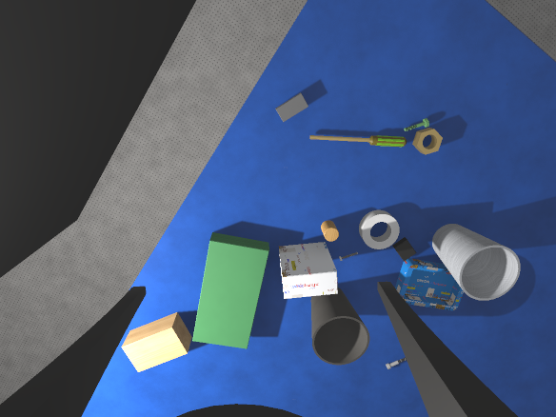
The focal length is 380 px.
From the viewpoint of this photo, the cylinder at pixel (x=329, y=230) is 21.5 inches away.
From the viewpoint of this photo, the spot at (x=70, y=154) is 39.6 inches away.
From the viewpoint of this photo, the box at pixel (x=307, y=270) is 19.8 inches away.
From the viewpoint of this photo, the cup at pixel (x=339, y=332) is 23.0 inches away.
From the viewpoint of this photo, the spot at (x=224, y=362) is 25.5 inches away.
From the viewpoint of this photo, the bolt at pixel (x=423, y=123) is 20.8 inches away.
